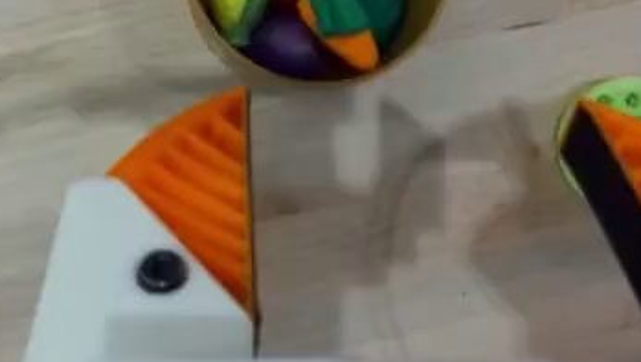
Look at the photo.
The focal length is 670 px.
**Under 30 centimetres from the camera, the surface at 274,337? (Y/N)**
N

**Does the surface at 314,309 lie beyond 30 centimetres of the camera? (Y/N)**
Y

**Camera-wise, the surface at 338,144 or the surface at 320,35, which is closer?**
the surface at 320,35

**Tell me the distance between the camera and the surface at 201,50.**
43.9 centimetres

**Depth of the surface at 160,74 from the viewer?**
43.3 centimetres

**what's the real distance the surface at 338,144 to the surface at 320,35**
9.4 centimetres

